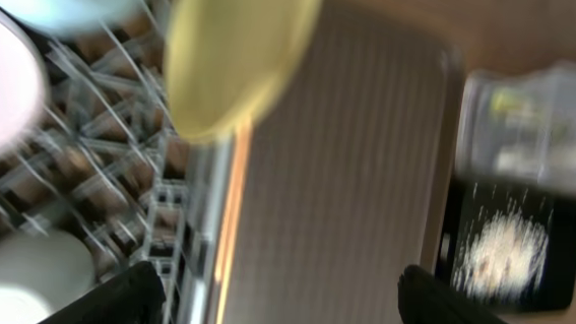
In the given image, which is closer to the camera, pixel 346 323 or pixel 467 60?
pixel 346 323

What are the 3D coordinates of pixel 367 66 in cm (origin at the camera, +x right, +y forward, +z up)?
(9.4, 39.3, 11.3)

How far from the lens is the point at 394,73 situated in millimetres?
410

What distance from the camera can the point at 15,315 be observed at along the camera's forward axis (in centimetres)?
18.7

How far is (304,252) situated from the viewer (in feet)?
1.242

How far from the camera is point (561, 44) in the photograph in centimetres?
53.1

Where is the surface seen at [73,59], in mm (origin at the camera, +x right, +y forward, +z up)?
(-179, 269, 86)

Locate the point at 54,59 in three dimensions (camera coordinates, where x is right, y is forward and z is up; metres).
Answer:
(-0.192, 0.264, 0.084)

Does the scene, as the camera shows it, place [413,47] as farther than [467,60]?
No

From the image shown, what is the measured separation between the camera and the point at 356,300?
1.348 ft

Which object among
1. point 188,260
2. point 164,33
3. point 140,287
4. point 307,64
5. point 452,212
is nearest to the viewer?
point 140,287

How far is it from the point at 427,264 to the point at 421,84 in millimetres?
237

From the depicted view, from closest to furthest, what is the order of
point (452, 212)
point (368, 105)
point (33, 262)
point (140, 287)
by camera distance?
point (140, 287)
point (33, 262)
point (368, 105)
point (452, 212)

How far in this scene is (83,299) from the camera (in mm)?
68

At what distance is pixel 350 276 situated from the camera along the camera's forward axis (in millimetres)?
406

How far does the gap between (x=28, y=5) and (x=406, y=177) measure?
40.7 centimetres

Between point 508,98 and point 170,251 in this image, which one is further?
point 508,98

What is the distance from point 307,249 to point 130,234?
189 millimetres

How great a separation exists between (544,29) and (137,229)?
0.632 meters

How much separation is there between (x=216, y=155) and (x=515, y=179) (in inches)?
18.26

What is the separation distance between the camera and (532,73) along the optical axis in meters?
0.509

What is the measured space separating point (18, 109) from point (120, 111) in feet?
0.259

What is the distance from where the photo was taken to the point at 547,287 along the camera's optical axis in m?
0.541
